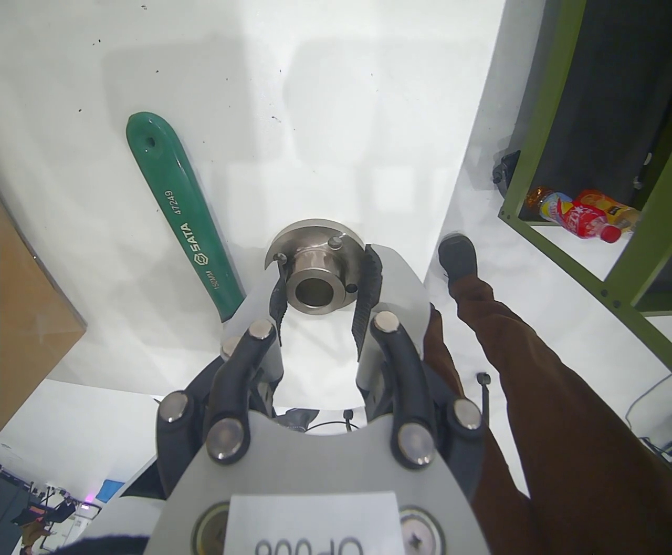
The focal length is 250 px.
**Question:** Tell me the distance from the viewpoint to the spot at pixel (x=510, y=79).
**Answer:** 54.6 cm or so.

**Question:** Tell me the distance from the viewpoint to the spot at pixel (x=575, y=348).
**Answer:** 109.0 cm or so.

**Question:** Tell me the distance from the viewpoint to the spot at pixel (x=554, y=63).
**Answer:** 42.7 cm or so.

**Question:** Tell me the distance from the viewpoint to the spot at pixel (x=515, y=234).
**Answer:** 77.5 cm or so.

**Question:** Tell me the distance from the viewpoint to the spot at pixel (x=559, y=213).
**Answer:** 50.7 cm or so.

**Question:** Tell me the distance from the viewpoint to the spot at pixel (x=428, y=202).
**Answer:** 11.4 cm or so.

